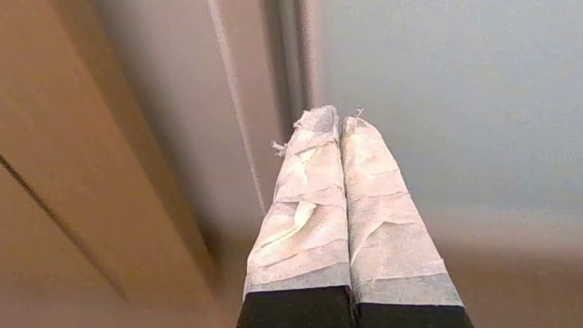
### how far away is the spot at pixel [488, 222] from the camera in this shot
It's about 799 millimetres away.

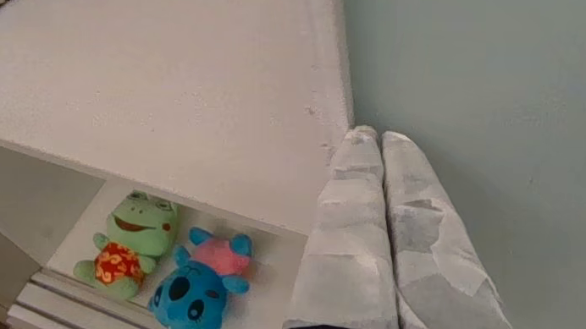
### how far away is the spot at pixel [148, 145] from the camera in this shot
It's about 516 millimetres away.

